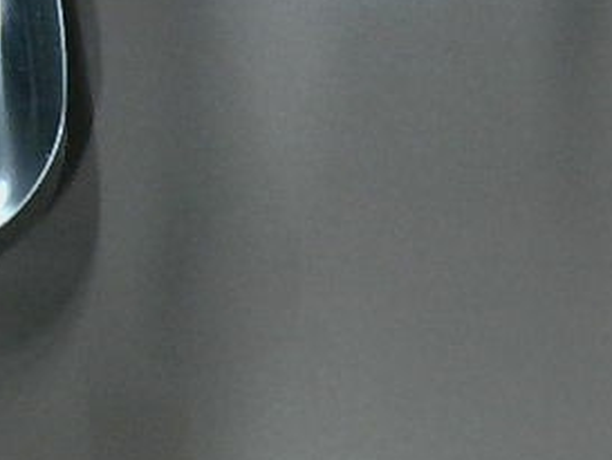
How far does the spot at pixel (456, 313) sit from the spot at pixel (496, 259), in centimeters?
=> about 2.1 centimeters
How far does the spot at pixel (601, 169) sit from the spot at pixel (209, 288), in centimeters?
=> about 12.8 centimeters
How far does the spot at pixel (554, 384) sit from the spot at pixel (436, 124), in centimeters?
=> about 8.9 centimeters
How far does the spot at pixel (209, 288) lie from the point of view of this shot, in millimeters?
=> about 332 millimeters
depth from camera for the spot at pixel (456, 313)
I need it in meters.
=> about 0.327 meters
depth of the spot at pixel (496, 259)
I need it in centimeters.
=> about 32.7 centimeters
